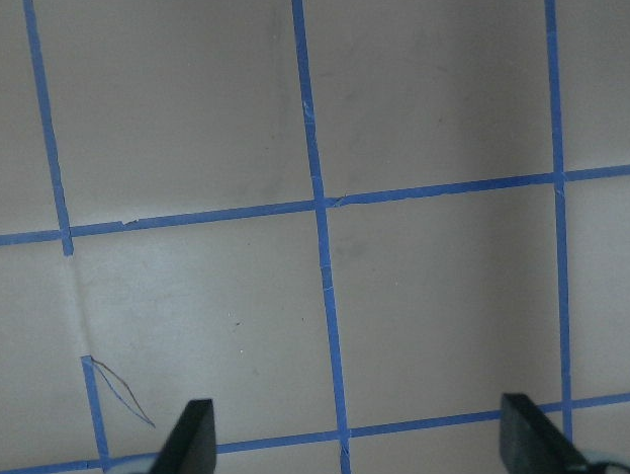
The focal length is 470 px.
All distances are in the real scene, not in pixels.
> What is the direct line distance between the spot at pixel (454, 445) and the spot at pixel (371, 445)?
8.8cm.
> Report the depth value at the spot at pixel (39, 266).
45.6cm.
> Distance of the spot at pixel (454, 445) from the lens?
49.6cm.
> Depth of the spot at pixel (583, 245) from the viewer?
47.2cm.
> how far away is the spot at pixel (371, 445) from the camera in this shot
49.3cm.
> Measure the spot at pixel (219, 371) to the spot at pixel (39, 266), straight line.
20.1cm.
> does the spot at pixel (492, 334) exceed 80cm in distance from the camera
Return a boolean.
False
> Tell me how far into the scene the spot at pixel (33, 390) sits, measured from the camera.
47.2cm.
